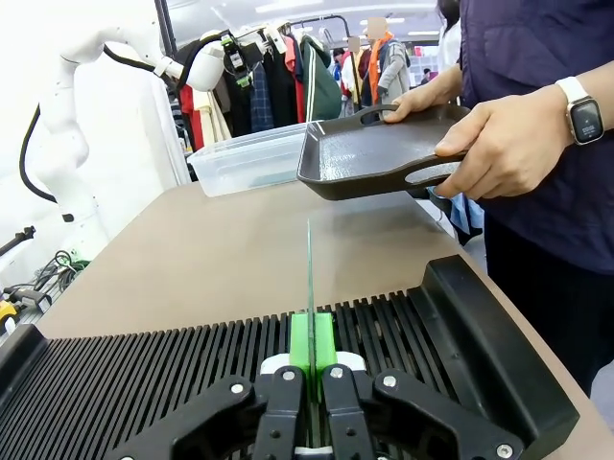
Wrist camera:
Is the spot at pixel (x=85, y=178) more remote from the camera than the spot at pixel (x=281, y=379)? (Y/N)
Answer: Y
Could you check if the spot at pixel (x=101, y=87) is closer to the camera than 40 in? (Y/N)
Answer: N
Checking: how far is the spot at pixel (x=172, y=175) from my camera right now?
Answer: ~78.9 in
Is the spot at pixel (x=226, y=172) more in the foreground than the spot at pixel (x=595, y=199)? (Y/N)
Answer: N
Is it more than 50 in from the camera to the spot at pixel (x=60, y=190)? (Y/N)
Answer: N
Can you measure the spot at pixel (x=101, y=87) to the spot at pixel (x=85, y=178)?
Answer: ~22.2 in
